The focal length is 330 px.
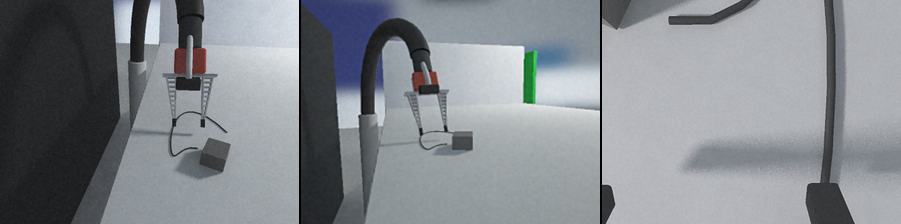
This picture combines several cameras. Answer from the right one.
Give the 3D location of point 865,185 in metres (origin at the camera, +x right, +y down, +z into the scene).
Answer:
(0.041, 0.027, 0.119)

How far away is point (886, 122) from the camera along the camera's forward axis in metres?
0.121

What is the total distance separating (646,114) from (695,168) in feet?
0.089

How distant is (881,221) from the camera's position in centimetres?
11.8

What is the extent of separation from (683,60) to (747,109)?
3.1 centimetres

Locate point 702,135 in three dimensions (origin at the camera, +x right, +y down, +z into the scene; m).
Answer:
(-0.018, 0.009, 0.121)

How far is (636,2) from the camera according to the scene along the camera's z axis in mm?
126

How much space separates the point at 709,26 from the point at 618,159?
6.0cm

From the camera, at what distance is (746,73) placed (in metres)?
0.123

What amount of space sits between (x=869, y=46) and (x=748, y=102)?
0.050 m

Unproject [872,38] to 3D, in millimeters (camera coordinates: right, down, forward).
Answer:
(45, -27, 124)

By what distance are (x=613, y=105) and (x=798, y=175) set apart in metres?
0.073

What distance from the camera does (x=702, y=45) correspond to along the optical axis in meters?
0.124

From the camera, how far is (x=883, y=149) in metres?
0.120

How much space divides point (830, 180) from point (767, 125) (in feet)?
0.098

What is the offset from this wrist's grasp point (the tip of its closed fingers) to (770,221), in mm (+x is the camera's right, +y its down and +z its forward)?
(20, 13, 16)

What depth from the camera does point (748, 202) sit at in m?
0.119

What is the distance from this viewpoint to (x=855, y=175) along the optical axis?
0.119 metres

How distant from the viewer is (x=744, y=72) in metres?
0.123
